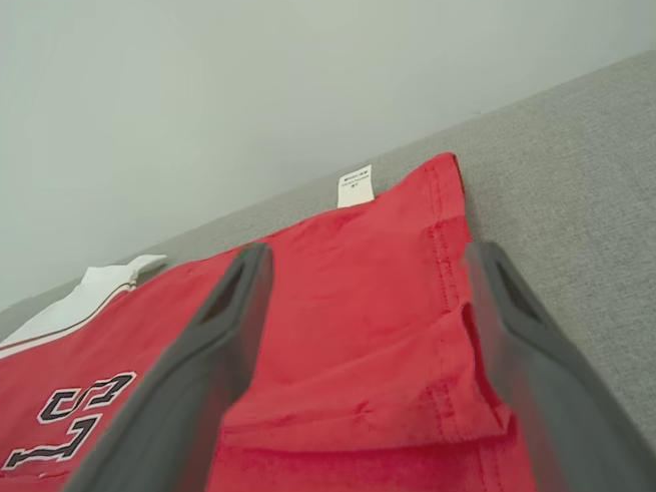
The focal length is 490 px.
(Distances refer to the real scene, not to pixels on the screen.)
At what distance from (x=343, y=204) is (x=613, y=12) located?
335 millimetres

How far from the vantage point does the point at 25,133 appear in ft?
1.941

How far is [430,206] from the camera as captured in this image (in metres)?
0.260

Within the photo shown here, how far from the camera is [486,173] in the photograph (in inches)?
11.88

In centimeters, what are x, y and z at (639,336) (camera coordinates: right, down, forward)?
(11.4, 3.3, 17.6)

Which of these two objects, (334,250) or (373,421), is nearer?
(373,421)

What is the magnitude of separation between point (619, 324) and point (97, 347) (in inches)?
12.04

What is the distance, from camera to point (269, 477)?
7.71 inches

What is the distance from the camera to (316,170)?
572 mm

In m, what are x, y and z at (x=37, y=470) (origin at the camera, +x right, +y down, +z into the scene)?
(-0.155, 0.120, 0.275)

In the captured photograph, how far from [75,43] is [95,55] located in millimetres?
23

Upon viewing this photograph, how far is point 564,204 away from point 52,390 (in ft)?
1.068

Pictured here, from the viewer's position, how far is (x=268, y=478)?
0.196 m

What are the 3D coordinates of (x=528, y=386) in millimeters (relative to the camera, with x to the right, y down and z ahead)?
(32, 22, 77)

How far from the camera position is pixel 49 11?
0.498 meters

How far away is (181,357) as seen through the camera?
0.267ft

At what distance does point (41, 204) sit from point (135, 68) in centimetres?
25.1

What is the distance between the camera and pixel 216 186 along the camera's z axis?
1.986 ft

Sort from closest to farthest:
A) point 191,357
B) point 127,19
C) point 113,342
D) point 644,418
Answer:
point 191,357 < point 644,418 < point 113,342 < point 127,19

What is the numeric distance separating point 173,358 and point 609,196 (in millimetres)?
229

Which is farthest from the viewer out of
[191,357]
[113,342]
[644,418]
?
[113,342]

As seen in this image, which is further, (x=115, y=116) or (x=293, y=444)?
(x=115, y=116)
